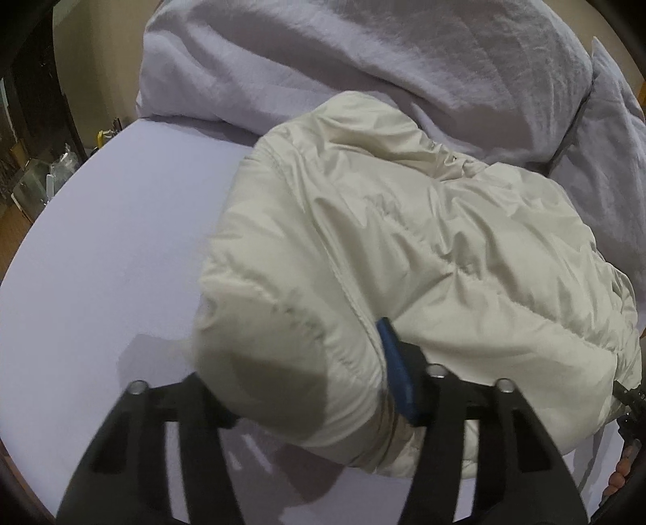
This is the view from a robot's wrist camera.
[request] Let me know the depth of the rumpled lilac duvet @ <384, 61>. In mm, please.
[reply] 169 mm
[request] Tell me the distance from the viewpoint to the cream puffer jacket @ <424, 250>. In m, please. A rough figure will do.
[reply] 0.12 m
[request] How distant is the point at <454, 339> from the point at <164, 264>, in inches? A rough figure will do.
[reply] 8 in
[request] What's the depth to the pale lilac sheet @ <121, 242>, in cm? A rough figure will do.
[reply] 16 cm
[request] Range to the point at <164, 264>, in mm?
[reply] 163 mm
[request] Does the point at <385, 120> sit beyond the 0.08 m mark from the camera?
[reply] yes
